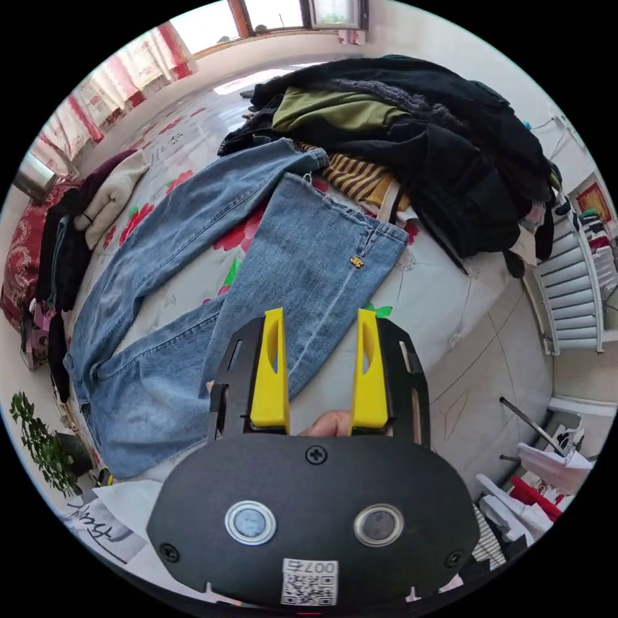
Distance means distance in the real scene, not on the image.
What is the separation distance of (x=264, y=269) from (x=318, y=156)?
197 millimetres

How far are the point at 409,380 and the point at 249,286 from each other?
0.204 meters

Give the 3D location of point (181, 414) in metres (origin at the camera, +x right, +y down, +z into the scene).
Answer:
(-0.169, 0.135, 0.188)

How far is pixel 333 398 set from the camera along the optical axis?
20.7cm

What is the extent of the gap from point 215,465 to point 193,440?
9.80 inches

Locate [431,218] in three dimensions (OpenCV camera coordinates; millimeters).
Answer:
(185, -142, 209)

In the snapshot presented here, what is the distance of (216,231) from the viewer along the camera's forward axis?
25.2 centimetres

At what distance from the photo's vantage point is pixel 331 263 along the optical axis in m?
0.227

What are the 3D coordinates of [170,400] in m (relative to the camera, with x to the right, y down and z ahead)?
(-0.195, 0.123, 0.198)

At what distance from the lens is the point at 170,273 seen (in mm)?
257

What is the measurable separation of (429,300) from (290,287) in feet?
0.618

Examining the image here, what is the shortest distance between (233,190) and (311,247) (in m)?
0.179

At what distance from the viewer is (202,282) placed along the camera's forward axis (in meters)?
0.255

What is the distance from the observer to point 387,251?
8.55 inches

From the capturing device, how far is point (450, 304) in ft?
0.690

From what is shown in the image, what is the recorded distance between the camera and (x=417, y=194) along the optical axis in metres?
0.199

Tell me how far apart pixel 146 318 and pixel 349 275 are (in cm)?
36.3

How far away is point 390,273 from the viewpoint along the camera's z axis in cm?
22.3
